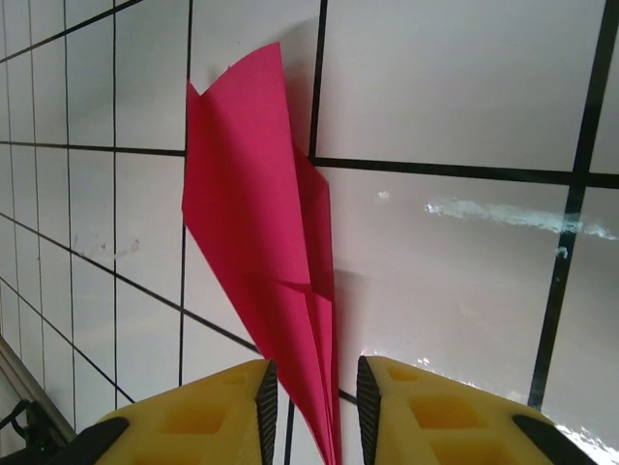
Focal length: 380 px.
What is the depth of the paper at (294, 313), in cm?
17.6
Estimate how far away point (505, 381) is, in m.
0.12
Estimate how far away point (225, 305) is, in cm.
21.9
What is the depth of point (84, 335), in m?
0.37
